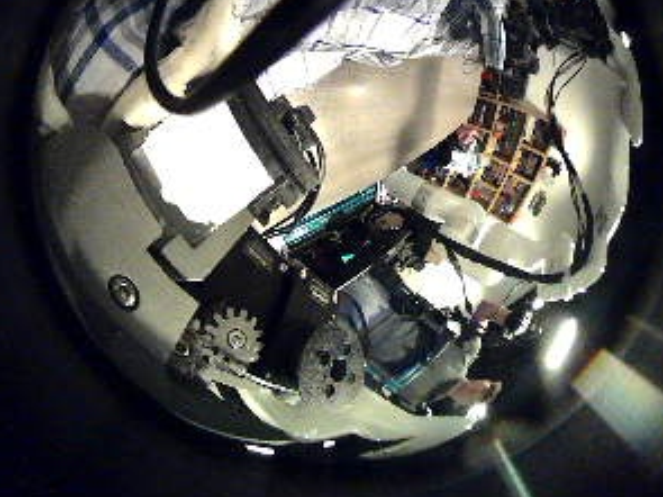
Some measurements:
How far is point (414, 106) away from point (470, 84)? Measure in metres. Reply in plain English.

The segment joining point (414, 106) and point (470, 84) has a length of 0.467 m.

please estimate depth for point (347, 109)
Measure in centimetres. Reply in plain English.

From where the picture was taken, point (347, 109) is about 17.4 cm away.

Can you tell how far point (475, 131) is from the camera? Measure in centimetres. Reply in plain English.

Seen from the camera, point (475, 131) lies at a depth of 104.5 cm.

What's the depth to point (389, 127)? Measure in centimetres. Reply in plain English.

Point (389, 127) appears at a camera distance of 24.3 cm.

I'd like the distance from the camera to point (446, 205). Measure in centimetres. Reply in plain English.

In this image, the depth of point (446, 205) is roughly 39.0 cm.

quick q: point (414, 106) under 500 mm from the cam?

Yes

